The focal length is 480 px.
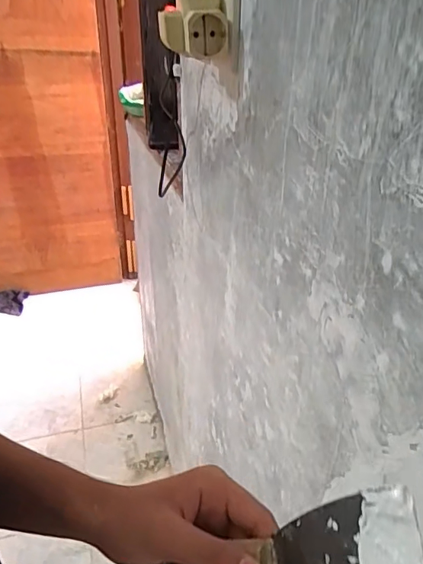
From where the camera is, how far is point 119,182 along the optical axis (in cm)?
261.6

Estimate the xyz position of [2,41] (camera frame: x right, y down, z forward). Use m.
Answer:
(-0.901, -1.039, 2.161)

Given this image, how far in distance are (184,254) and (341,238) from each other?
0.651 m

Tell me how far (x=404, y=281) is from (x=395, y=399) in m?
0.085

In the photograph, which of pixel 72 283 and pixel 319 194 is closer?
pixel 319 194

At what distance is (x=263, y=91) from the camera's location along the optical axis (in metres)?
0.484

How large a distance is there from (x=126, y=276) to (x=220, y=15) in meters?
2.359

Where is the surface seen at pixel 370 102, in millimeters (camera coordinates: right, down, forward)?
(104, -117, 310)

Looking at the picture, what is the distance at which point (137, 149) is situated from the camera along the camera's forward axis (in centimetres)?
148.8

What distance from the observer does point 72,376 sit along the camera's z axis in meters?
2.426

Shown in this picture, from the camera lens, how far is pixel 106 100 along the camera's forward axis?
7.924 feet

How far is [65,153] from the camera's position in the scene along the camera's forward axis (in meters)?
2.521

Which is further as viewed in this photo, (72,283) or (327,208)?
(72,283)

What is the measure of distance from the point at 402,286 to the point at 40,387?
238.1 cm

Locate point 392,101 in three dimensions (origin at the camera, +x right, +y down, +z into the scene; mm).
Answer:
(110, -109, 288)

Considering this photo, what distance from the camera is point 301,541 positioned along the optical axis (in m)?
0.281

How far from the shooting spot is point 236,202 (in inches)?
24.02

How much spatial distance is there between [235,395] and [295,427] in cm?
23.5

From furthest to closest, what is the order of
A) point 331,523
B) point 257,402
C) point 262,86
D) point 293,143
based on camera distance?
point 257,402
point 262,86
point 293,143
point 331,523

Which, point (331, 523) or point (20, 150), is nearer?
point (331, 523)

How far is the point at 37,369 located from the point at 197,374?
5.406ft

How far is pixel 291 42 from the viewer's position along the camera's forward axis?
1.347ft

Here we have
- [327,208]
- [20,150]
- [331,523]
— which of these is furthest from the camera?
[20,150]
